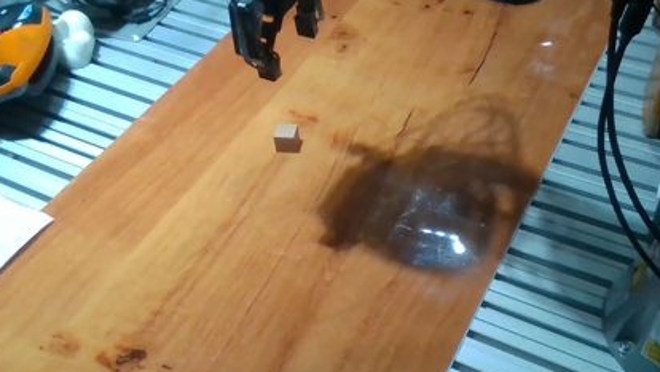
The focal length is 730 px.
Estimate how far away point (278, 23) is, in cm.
77.4
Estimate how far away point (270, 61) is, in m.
0.797
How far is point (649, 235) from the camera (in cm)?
72.7
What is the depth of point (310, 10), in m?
0.844
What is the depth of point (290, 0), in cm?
79.3
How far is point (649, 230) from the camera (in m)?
0.730
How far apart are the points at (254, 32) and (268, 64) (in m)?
0.058
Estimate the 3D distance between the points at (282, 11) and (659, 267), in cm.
46.2
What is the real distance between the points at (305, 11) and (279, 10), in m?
0.084
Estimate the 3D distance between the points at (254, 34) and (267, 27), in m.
0.030
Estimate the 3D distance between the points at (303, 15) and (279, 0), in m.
0.090
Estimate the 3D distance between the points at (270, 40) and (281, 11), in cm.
3.2
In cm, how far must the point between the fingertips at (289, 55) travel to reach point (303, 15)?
5.0
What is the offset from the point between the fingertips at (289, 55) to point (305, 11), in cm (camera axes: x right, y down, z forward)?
1.8, -5.0, 0.0
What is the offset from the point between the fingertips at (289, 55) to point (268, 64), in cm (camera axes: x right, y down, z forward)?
-1.7, 2.0, -4.6
